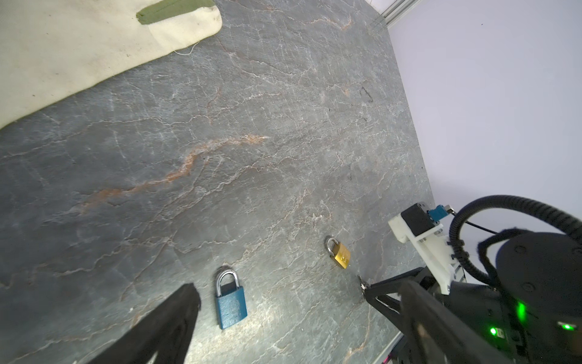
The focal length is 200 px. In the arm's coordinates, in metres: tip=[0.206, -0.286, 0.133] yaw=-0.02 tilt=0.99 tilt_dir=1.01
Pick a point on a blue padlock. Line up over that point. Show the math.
Blue padlock: at (230, 304)
Where the gripper would land: (208, 277)
Error right in the image ≈ 0.019 m
Error up in the image ≈ -0.021 m
Image right, in the arm's axes = (cos(yaw), sin(yaw)) = (cos(-0.02), sin(-0.02)) = (1.000, -0.020)
Image up, in the arm's axes = (-sin(yaw), cos(yaw)) = (0.020, 1.000)
Move = error right × image right + error up × image up = 0.019 × (1.000, -0.020) + (-0.021) × (0.020, 1.000) = (0.019, -0.021) m
New position = tip + move = (0.206, -0.286) + (0.019, -0.021) = (0.225, -0.307) m
Length of the move = √(0.019² + (-0.021)²) = 0.028 m
Lined up already (within 0.02 m)? 0.028 ≥ 0.02, so no
